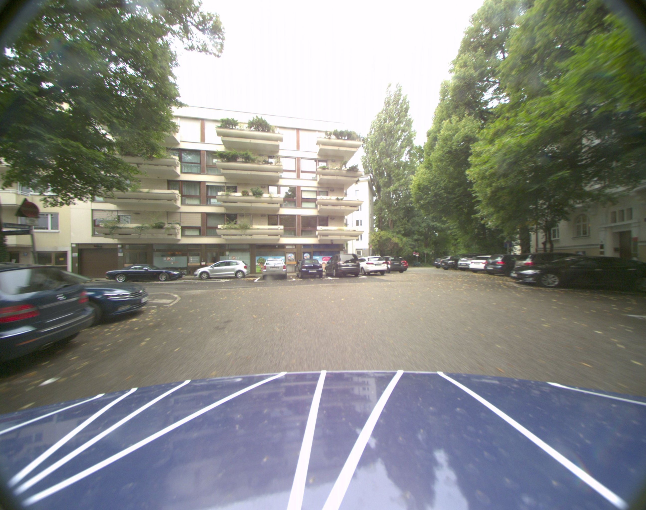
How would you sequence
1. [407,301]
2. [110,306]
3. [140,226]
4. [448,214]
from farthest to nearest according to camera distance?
1. [448,214]
2. [140,226]
3. [407,301]
4. [110,306]

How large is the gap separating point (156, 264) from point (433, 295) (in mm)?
21266

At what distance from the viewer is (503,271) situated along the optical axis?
14558 mm

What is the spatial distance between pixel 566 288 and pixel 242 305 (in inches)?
549

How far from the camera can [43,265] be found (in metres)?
17.9

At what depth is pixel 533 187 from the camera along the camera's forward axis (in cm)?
836

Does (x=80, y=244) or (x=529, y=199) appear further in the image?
(x=80, y=244)

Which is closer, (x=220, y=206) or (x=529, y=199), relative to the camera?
(x=529, y=199)

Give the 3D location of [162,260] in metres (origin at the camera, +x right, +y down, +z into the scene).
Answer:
(-13.74, 0.21, 19.31)

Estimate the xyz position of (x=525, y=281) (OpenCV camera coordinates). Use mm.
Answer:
(9242, 1113, 10394)

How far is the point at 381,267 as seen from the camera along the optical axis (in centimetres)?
1688

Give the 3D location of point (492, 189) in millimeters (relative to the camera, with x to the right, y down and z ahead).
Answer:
(6705, -2704, 9028)

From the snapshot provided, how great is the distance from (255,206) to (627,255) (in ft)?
98.7

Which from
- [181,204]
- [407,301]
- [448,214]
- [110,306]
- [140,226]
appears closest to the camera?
[110,306]

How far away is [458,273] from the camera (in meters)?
18.4

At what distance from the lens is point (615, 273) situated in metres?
9.19

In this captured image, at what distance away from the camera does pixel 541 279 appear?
9.98 meters

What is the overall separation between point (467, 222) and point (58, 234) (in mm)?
38177

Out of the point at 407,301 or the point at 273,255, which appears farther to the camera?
the point at 273,255

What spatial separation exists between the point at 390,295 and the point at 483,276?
10646 millimetres

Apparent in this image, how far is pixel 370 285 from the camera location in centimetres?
1168

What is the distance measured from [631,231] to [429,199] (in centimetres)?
1401

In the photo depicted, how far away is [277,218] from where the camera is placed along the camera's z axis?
24275 millimetres
